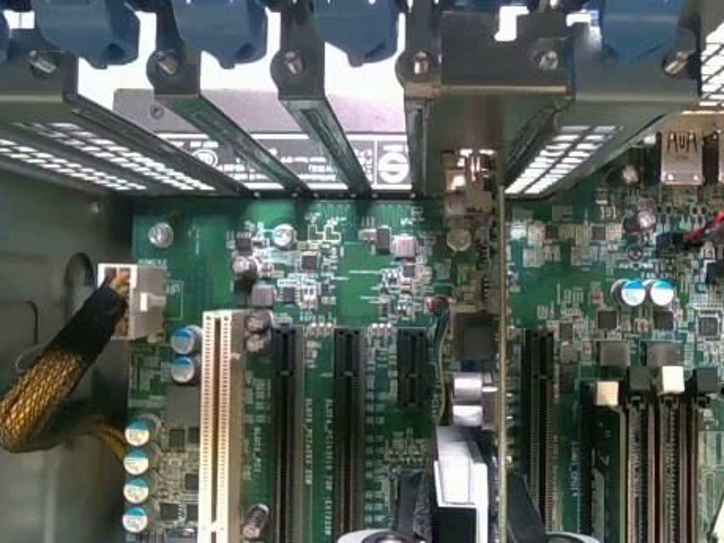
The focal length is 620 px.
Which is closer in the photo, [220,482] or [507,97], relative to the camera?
[507,97]

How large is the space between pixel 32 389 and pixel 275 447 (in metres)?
0.083

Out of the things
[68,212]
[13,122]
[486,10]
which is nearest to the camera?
[486,10]

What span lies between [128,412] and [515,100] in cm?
17.1

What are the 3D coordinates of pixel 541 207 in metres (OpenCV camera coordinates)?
(0.060, -0.021, 0.204)

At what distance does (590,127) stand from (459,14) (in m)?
0.033

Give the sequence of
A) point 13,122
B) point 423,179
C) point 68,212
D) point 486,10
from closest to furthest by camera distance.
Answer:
point 486,10 → point 13,122 → point 423,179 → point 68,212

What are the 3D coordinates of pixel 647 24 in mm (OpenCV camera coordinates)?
(40, -35, 84)

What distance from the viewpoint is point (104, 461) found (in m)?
0.212

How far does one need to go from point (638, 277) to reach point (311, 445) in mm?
122

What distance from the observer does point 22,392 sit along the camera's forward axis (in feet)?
0.482

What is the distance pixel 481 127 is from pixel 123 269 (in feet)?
0.406

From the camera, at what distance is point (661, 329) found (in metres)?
0.199

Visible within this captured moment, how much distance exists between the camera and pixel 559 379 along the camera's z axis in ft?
0.663

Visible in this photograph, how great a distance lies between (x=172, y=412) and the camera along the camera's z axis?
210 mm

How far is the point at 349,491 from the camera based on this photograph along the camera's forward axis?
0.677ft

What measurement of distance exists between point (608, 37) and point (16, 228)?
153 millimetres

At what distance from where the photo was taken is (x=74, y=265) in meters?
0.198

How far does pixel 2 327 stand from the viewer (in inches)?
6.54

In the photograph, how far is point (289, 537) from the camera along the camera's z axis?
0.207 meters

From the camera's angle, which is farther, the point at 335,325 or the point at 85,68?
the point at 335,325

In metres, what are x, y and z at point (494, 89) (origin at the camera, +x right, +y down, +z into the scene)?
(0.021, -0.029, 0.097)

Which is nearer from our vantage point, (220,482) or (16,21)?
(16,21)
